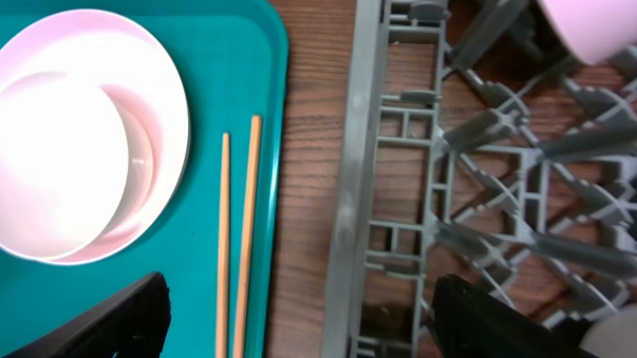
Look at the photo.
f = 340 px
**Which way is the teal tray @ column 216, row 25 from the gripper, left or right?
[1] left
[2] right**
1

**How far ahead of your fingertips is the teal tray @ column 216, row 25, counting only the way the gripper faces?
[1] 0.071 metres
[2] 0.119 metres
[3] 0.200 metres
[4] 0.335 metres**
3

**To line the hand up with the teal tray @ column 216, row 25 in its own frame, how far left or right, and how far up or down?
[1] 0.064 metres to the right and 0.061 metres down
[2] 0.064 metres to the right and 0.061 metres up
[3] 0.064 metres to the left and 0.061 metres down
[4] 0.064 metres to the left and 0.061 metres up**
4

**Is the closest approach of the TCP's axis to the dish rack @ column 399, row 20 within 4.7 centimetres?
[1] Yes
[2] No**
2

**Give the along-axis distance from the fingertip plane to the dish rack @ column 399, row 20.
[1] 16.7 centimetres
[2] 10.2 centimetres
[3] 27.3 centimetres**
1

